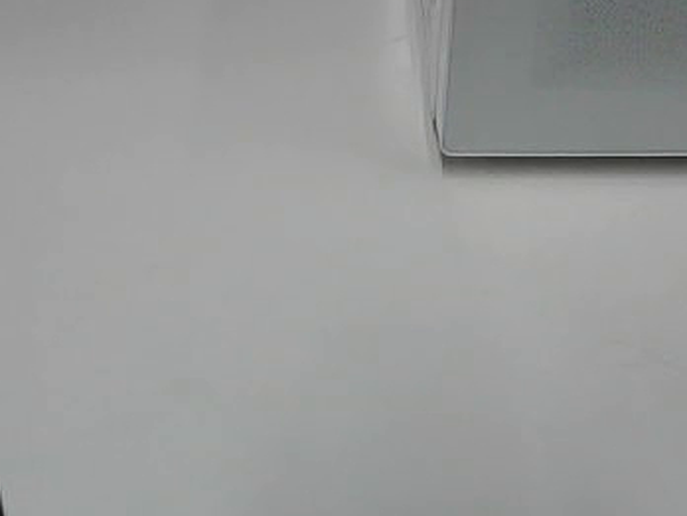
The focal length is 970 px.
- Straight-line distance, the spot at (447, 87) to the spot at (543, 301) in centimetres? No need to be exact.
- 12 centimeters
- How far is the spot at (356, 495) from me, looking through this camera in centimetres? No need to be exact.
- 41 centimeters
- Distance from the spot at (356, 495) to the spot at (295, 364) in centimetres? No need to be exact.
- 8 centimeters
- does the camera sit more than 22 centimeters from the spot at (204, 433)
Answer yes or no.
- Yes
- Work out how far the spot at (447, 87) is from the camera's viewpoint. I need it in centimetres. No need to be exact.
- 50 centimeters
- Compute the depth of the spot at (295, 364) in camera coordinates. I need it in centimetres. No need to be exact.
- 46 centimeters
